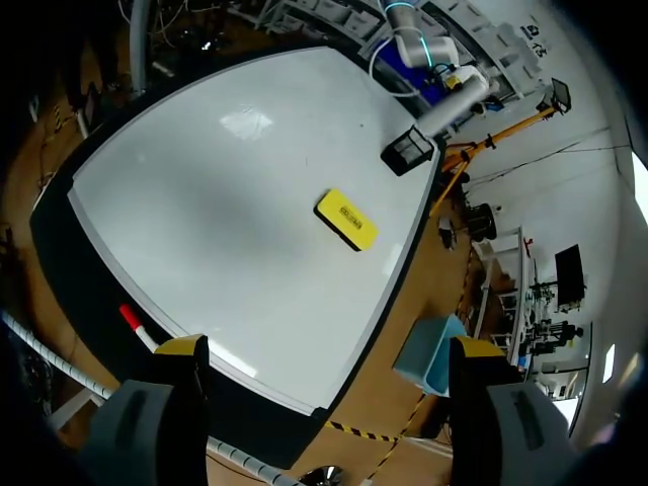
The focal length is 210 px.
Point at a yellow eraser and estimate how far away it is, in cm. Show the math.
Position in the image: (336, 210)
Edge pixels: (323, 197), (370, 244)
Span in pixels = sqrt((370 - 323)**2 + (244 - 197)**2) = 66 px
Actual span ~ 11.0 cm
Depth = focal length * actual span / span in pixels = 210 * 11.0 / 66 = 35.0 cm
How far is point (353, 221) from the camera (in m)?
0.348
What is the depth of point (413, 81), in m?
1.379
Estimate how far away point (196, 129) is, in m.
0.269
